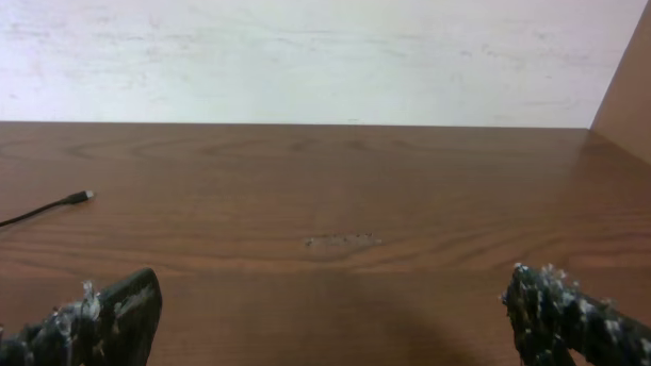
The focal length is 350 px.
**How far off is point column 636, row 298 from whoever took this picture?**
Depth: 30.0 centimeters.

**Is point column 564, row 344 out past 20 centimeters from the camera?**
No.

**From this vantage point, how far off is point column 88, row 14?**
Point column 88, row 14 sits about 50.5 centimeters away.

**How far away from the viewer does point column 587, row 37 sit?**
The camera is 54.1 centimeters from point column 587, row 37.

